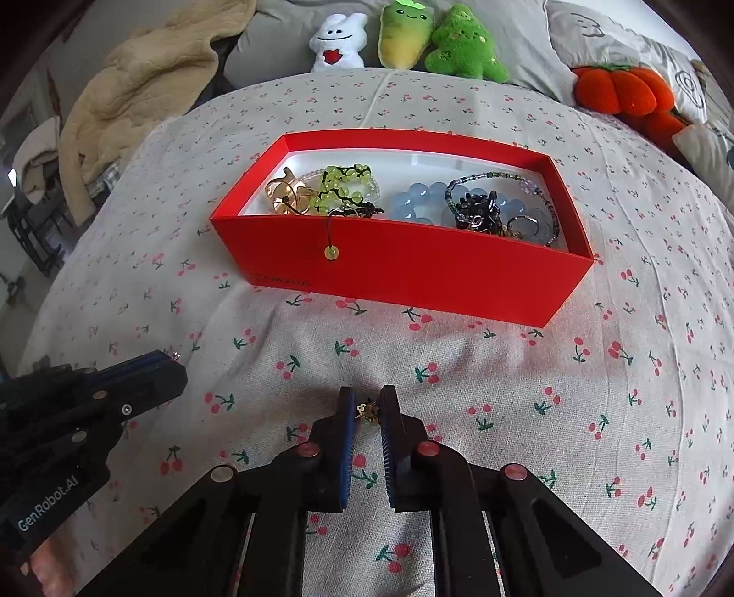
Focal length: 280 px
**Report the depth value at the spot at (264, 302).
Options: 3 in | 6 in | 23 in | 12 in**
6 in

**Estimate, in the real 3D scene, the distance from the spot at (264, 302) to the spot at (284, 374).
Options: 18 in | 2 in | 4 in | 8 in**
2 in

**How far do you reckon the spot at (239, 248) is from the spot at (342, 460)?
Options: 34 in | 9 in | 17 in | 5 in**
5 in

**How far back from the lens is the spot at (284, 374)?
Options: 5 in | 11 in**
5 in

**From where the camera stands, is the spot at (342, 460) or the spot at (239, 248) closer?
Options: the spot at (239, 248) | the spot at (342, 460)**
the spot at (342, 460)

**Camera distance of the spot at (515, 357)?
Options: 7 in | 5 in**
5 in

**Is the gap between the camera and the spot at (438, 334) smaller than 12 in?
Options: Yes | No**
Yes

